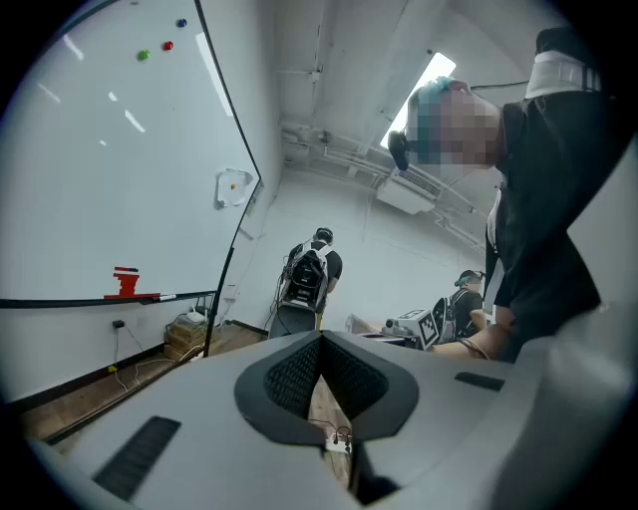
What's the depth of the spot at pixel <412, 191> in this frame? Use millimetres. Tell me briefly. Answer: The spot at pixel <412, 191> has a depth from the camera of 2218 millimetres.
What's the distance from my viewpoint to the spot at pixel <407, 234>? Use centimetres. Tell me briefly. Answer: The camera sees the spot at pixel <407, 234> at a depth of 279 centimetres.
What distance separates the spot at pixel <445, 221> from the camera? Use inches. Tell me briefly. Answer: In camera coordinates, the spot at pixel <445, 221> has a depth of 102 inches.
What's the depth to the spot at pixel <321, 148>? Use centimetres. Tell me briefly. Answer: The distance from the camera to the spot at pixel <321, 148> is 218 centimetres.
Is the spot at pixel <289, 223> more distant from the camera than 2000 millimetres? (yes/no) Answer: Yes
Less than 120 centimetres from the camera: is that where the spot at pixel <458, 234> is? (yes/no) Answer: No
